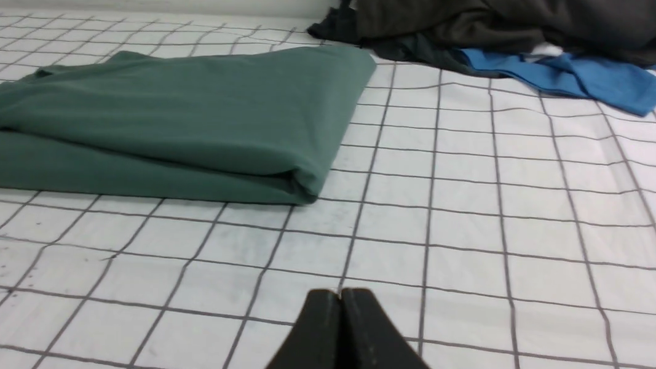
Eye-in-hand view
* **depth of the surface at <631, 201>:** 0.39 m
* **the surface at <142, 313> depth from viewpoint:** 0.32 m
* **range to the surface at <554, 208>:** 0.39 m
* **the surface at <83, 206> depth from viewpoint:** 0.40 m
